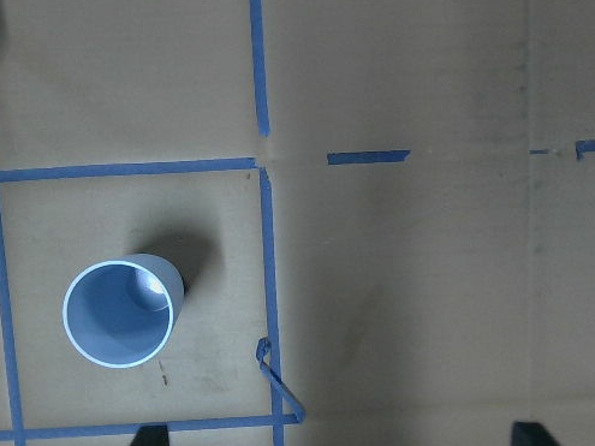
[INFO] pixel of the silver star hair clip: No silver star hair clip in view
[INFO] the table at (453,299) camera range: 0.51 m
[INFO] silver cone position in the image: Silver cone not visible
